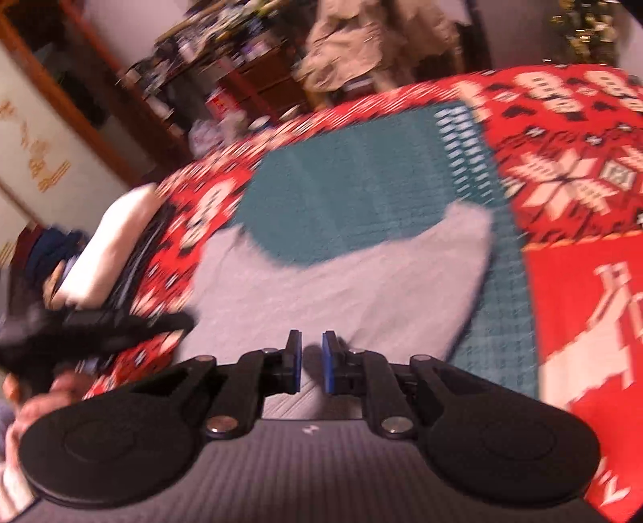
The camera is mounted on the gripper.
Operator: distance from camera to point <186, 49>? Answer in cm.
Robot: Relative to the camera, point <186, 49> sits at a depth of 147.2 cm.
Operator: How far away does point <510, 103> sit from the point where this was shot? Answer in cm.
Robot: From the lens, point <510, 103> is about 24.8 cm away.
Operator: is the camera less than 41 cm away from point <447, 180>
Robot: Yes.
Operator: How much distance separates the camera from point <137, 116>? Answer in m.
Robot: The distance from the camera to point <137, 116> is 2.204 m.
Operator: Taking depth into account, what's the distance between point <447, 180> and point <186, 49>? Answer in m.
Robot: distance from point <447, 180> to point <186, 49> is roughly 2.060 m
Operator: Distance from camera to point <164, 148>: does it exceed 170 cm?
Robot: Yes.
